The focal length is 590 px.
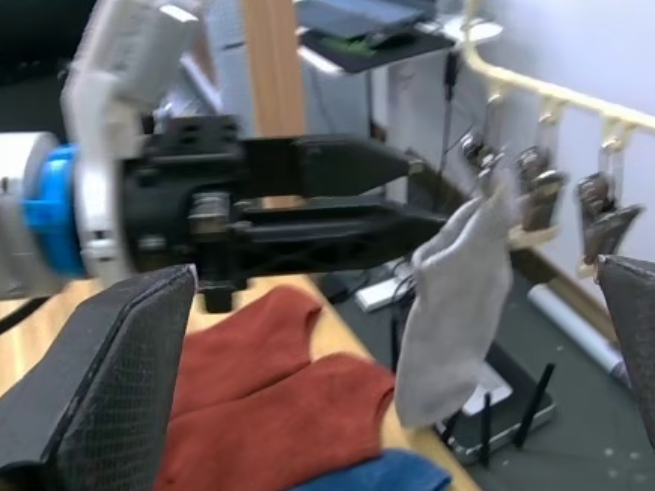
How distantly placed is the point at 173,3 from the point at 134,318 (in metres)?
0.138

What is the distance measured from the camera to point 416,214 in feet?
0.703

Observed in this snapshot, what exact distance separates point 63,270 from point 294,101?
364mm

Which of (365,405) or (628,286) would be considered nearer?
(628,286)

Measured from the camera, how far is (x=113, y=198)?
20.2cm

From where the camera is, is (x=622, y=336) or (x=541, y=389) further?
(x=541, y=389)

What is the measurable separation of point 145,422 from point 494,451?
1.084m

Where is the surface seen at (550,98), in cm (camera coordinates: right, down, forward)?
(9.1, -6.0, 23.4)

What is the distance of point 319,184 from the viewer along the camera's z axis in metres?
0.251

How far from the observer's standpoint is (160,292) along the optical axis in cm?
9.1

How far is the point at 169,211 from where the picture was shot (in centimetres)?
20.3

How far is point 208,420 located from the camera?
422mm

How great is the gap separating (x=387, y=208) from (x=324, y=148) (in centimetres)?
4.5

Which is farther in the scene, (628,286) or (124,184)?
(124,184)

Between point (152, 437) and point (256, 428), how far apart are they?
35.2 centimetres

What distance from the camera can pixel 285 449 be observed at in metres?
0.407

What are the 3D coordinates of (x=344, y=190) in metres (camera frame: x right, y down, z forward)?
(0.007, -0.024, 0.252)

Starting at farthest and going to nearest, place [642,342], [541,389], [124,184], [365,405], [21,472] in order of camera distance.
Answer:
[541,389]
[365,405]
[124,184]
[642,342]
[21,472]

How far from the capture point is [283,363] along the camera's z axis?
0.470 meters

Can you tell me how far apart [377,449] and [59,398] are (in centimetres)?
36.5

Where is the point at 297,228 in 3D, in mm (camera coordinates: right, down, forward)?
(-10, -6, 208)

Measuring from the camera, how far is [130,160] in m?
0.207

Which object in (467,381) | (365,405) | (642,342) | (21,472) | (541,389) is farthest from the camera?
(541,389)
